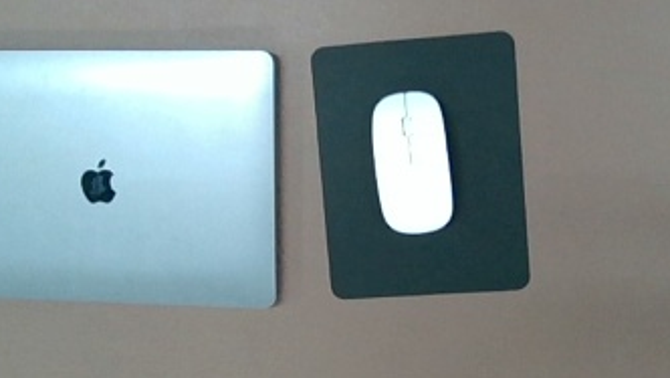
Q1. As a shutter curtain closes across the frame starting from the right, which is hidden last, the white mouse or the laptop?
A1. the laptop

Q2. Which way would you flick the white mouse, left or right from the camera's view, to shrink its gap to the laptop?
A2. left

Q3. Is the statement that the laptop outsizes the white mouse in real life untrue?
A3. no

